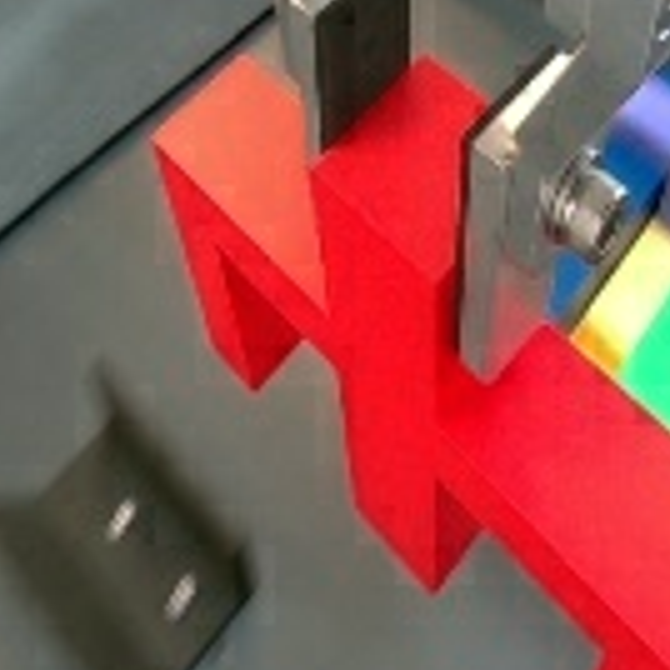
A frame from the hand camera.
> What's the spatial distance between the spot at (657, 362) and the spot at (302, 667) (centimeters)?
21.6
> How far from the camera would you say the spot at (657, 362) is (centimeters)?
38.1
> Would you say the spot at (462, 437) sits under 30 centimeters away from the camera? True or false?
True.
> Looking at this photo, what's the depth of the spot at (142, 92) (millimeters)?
584
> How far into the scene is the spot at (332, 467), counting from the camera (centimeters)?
45.3
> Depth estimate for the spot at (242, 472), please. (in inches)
17.8
